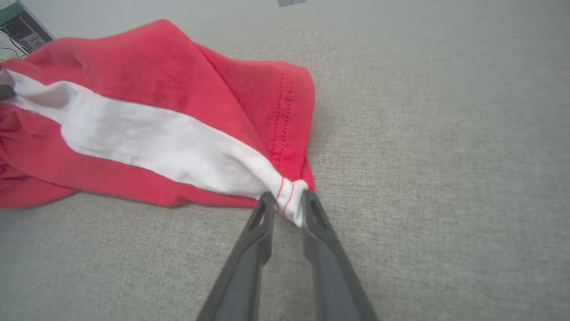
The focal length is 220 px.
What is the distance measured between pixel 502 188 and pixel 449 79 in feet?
0.265

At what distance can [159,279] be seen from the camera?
4.89 inches

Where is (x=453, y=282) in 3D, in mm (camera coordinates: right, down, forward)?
(71, 43, 89)

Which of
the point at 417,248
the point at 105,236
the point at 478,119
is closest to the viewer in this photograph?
the point at 417,248

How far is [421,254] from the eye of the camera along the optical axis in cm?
9.8

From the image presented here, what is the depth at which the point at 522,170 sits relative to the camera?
4.17 inches

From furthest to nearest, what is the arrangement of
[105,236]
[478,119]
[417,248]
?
1. [105,236]
2. [478,119]
3. [417,248]

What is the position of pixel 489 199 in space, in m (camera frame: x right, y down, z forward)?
(0.099, 0.010, 0.103)

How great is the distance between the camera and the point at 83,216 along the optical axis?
0.159 m

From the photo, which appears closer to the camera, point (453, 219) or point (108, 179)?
point (453, 219)

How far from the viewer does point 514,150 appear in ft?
0.368

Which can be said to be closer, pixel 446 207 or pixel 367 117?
pixel 446 207

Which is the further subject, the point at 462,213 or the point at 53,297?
the point at 53,297

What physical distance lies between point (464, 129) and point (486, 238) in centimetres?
6.5

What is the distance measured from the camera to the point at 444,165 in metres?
0.117

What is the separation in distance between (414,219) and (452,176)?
33mm

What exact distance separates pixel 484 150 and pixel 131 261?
0.709ft

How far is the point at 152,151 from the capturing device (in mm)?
132

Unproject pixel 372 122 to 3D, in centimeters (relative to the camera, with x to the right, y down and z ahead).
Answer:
(5.7, -3.7, 14.2)

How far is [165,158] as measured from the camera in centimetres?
12.8

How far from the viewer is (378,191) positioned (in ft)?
0.388

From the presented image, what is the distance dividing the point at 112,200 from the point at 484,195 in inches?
9.05

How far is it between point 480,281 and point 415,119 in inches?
3.66
